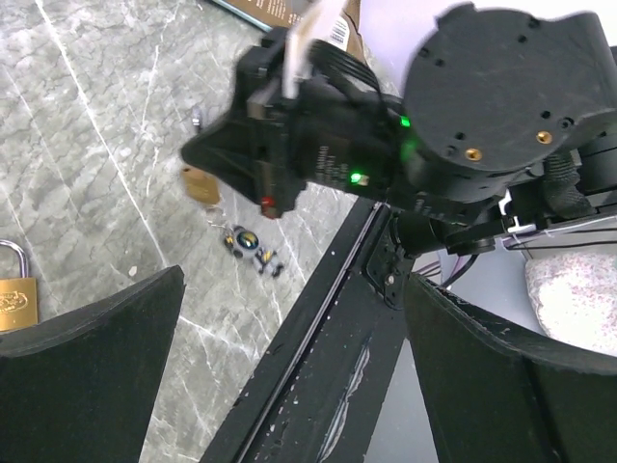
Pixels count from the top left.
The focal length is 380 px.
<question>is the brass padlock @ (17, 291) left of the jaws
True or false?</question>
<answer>true</answer>
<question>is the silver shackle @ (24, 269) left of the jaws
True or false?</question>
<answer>true</answer>
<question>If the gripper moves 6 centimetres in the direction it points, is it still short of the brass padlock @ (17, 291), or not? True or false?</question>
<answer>false</answer>
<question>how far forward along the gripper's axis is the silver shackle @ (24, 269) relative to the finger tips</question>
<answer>approx. 52 millimetres</answer>
